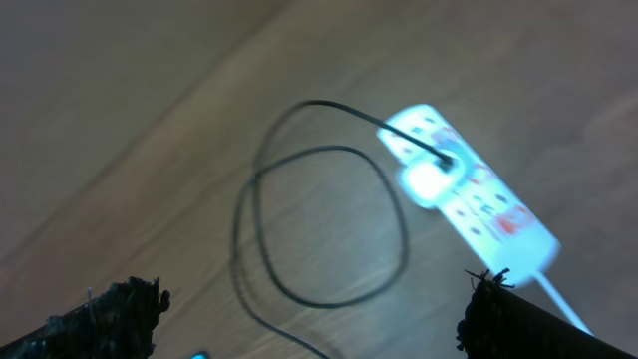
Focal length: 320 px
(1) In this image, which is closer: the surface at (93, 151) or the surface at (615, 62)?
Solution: the surface at (615, 62)
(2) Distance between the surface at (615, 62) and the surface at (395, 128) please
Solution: 22.4 cm
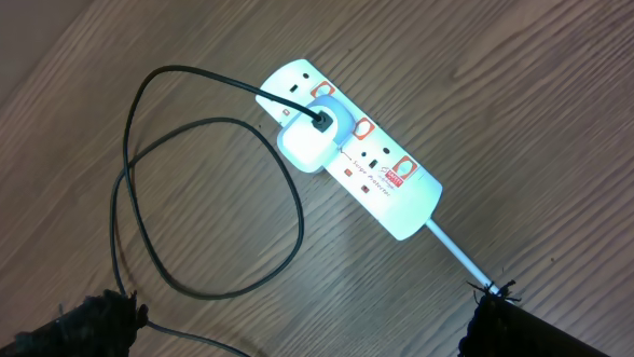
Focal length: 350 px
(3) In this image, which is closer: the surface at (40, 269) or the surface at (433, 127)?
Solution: the surface at (433, 127)
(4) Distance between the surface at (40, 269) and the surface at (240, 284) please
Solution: 26.6 cm
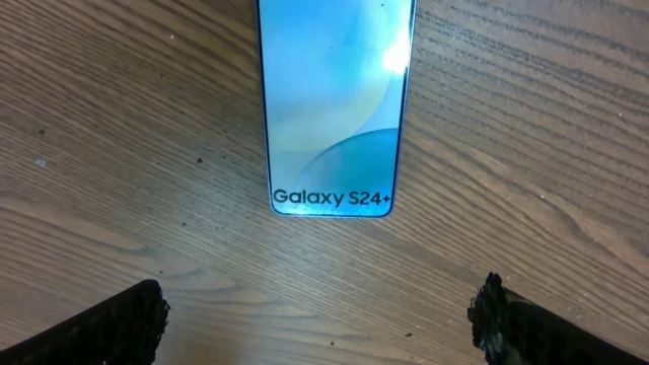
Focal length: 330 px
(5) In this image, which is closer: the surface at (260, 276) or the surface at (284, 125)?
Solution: the surface at (284, 125)
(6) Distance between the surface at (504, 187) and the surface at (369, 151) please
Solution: 8.9 cm
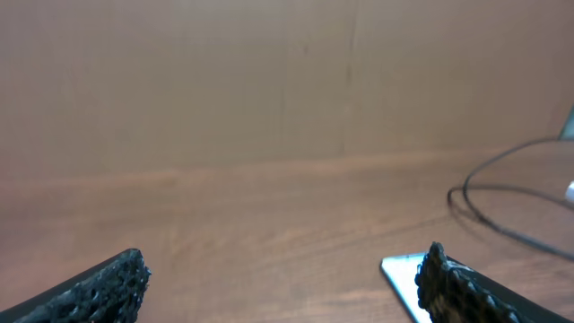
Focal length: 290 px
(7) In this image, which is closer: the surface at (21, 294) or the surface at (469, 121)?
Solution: the surface at (21, 294)
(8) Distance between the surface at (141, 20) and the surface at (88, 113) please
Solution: 19.9 cm
